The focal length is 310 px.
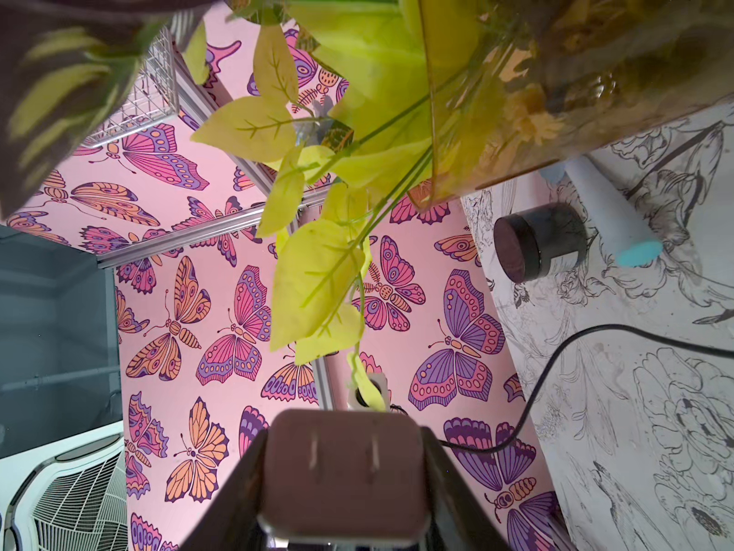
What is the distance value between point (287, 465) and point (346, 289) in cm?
9.1

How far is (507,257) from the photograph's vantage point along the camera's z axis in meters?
0.351

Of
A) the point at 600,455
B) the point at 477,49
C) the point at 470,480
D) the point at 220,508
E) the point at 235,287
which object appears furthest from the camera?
the point at 235,287

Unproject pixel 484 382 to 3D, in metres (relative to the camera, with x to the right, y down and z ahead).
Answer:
(0.249, 0.215, 0.696)

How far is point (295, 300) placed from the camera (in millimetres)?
133

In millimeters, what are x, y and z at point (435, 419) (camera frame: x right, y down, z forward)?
(144, 291, 694)

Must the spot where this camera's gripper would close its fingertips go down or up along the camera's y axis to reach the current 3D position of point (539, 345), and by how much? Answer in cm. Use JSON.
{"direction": "down", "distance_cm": 4.7}

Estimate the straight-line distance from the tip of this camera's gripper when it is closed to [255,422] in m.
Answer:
0.739

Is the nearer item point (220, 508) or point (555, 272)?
point (220, 508)

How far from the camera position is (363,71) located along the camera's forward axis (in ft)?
0.485

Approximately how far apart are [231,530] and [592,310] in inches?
14.83

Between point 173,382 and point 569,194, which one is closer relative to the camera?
point 569,194

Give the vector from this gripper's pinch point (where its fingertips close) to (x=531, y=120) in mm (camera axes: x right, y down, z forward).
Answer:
(79, -112, 45)

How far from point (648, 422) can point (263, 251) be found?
740 mm

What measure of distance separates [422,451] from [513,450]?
719 mm

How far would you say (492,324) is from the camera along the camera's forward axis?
2.338 feet

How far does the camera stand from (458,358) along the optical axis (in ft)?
2.325

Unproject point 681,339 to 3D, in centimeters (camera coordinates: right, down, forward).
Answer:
(22.7, 4.3, 24.6)

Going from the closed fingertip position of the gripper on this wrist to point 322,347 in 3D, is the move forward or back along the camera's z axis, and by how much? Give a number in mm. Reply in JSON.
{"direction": "forward", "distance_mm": 45}

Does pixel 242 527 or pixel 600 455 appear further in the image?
pixel 600 455

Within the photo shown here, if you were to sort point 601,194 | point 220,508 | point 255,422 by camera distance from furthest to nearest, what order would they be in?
point 255,422
point 601,194
point 220,508

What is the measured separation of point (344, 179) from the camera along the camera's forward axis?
0.158 metres

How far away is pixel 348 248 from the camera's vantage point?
0.160 m

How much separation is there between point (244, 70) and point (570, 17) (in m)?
0.432

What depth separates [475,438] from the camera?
0.681 meters

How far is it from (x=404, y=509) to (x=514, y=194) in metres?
0.433

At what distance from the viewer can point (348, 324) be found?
0.155 m
